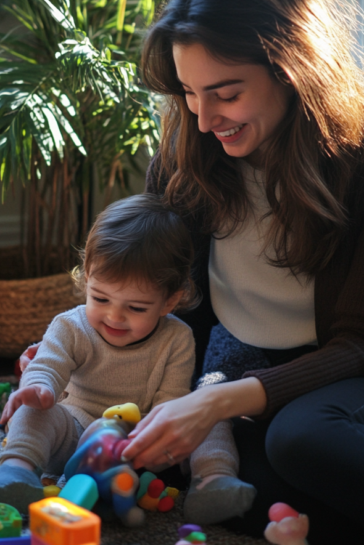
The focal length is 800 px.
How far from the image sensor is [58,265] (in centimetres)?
230

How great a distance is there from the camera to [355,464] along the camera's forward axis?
1.06 metres

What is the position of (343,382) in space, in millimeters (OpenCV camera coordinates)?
(244, 166, 1210)

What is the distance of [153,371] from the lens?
4.50 feet

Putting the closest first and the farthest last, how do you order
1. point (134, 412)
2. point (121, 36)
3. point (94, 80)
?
1. point (134, 412)
2. point (94, 80)
3. point (121, 36)

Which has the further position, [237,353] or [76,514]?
[237,353]

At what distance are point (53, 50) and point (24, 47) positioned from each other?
0.07 m

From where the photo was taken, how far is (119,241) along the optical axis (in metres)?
1.30

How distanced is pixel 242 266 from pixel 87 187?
914mm

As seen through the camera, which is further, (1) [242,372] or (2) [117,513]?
(1) [242,372]

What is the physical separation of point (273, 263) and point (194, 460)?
0.36 m

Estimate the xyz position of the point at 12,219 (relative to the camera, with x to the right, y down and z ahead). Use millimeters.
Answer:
(-576, -180, 2713)

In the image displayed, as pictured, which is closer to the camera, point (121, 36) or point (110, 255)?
point (110, 255)

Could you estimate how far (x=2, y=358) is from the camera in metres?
2.19

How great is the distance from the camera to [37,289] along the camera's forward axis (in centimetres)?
209

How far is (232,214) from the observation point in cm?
142

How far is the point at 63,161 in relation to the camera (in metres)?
2.17

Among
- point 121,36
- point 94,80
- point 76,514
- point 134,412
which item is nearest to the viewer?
point 76,514

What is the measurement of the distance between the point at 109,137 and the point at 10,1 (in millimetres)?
599

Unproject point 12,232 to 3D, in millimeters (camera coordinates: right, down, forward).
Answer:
(-576, -136, 2715)

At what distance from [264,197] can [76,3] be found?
2.92 feet

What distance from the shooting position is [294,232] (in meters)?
1.31

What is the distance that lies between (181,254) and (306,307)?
23 cm
